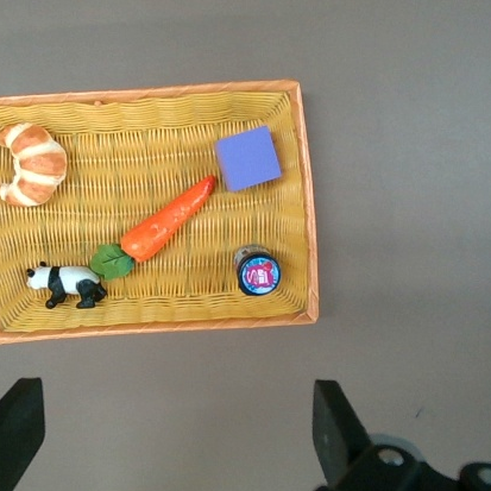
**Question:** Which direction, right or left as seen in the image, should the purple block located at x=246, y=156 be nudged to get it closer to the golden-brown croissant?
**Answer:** Left

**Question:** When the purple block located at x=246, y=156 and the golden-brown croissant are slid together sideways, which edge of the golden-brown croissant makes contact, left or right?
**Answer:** Right

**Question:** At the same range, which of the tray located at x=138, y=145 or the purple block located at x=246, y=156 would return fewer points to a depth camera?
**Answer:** The purple block

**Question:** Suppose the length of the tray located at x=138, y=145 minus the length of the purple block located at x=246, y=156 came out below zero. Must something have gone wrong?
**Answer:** Yes

